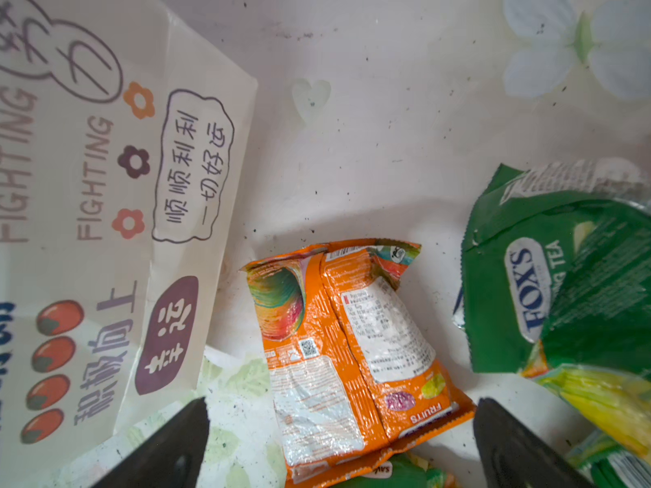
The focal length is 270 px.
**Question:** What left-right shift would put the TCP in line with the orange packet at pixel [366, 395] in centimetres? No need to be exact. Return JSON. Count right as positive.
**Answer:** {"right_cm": 2}

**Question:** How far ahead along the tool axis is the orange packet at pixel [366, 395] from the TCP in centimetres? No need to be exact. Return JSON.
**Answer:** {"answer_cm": 6}

